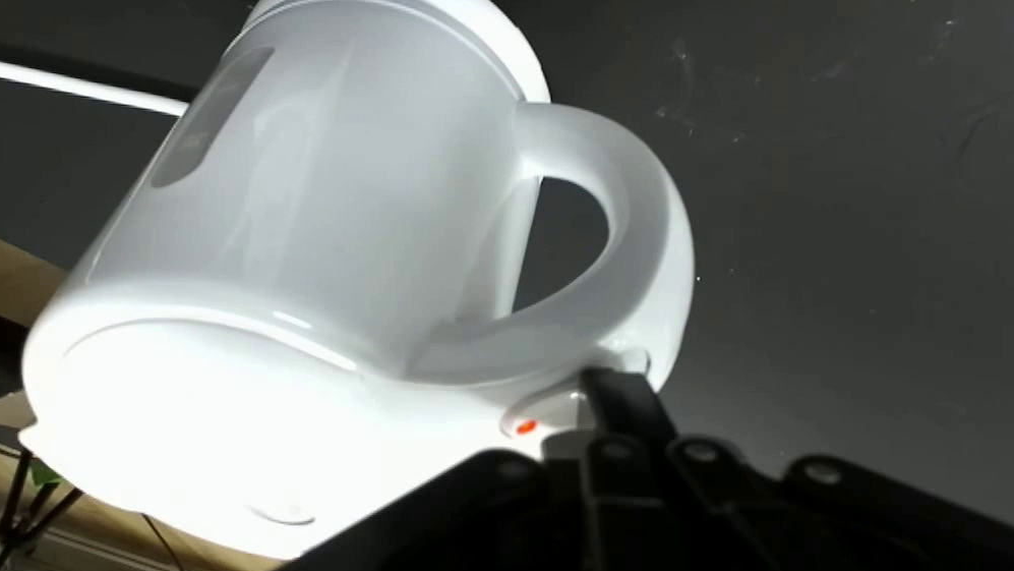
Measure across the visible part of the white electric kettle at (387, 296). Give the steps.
Actual size ≈ 20.2 cm
Opposite edges: (217, 541), (541, 76)
Apparent size = √((541 − 217)² + (541 − 76)²) = 567 px
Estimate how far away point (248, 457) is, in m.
0.195
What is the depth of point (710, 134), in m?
0.305
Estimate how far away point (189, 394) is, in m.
0.181
